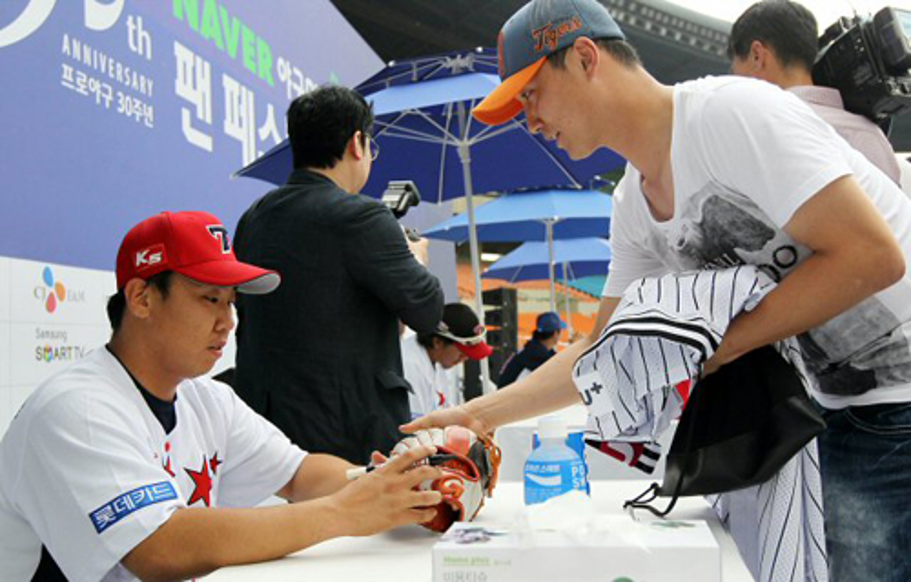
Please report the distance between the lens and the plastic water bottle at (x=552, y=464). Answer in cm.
Roughly 232.0 centimeters.
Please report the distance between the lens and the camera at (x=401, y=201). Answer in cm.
Roughly 380.1 centimeters.
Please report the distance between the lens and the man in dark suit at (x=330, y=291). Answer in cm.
Roughly 304.2 centimeters.
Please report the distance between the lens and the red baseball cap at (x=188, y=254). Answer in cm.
Roughly 253.2 centimeters.
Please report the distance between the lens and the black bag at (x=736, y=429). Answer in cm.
Roughly 213.4 centimeters.
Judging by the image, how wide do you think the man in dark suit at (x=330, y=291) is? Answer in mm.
Roughly 453 millimeters.
